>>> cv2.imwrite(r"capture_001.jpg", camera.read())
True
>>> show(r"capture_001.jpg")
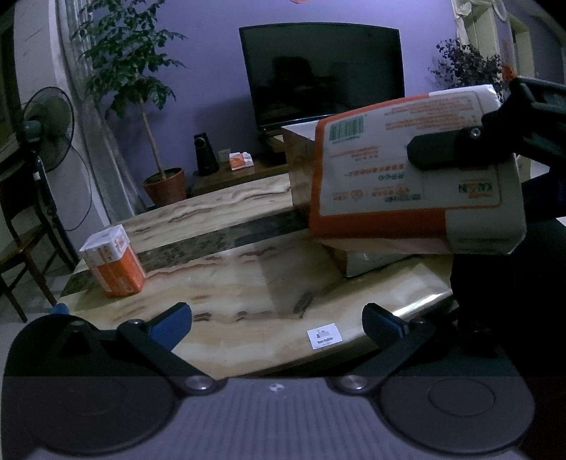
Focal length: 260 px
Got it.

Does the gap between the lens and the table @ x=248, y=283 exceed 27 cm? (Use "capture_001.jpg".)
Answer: Yes
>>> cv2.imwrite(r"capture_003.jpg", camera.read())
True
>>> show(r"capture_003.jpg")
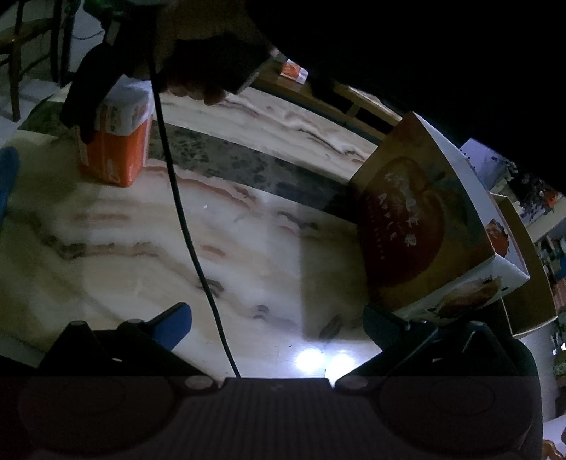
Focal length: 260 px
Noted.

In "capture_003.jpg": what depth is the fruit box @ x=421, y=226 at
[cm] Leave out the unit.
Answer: 32.4
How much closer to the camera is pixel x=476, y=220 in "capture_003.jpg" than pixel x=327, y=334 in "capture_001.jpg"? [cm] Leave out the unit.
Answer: 10.6
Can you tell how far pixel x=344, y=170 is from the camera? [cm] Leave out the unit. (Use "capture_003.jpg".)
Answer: 56.0
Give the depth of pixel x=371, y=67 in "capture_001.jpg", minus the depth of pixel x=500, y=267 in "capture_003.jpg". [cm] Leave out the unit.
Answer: 109.5
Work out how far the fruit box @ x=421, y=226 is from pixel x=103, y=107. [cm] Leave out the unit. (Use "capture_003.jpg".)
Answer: 42.0
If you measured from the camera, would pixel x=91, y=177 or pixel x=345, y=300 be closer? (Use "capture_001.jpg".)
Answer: pixel x=345, y=300
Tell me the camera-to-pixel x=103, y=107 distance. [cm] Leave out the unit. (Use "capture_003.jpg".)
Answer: 20.5
